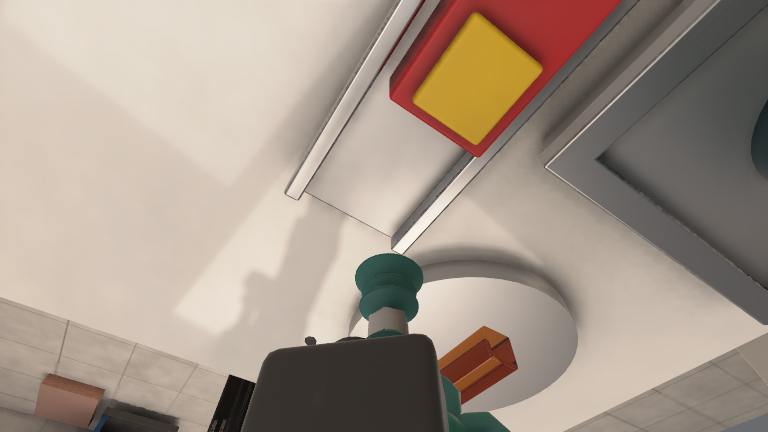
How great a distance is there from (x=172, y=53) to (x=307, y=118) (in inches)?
2.91

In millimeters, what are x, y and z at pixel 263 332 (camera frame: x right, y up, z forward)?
(-106, -102, 320)

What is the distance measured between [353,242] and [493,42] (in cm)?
16.1

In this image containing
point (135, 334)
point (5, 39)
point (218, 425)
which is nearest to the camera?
point (5, 39)

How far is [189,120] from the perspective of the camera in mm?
209

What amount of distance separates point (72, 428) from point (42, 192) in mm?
2956

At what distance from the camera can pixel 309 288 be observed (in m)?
0.29

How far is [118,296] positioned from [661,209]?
1.277 feet

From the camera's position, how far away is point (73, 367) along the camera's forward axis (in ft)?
6.24

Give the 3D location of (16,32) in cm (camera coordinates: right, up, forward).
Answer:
(-18.5, 9.2, 18.4)

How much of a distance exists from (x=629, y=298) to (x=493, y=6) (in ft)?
0.85

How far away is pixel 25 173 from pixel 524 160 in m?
0.31

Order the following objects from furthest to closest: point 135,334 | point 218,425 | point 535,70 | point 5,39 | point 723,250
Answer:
point 218,425
point 135,334
point 723,250
point 5,39
point 535,70

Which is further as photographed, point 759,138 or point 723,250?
point 723,250

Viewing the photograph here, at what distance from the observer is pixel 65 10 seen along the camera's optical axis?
0.18m

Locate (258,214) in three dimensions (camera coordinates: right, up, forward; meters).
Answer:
(-0.085, 0.001, 0.247)

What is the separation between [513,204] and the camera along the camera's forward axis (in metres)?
0.24

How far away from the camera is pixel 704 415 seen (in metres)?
2.08

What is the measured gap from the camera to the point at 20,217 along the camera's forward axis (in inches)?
9.90

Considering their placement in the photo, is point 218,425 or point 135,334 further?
point 218,425

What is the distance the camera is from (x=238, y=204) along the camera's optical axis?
9.53 inches

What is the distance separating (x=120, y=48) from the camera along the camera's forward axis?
187mm

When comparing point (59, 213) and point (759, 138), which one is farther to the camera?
point (59, 213)
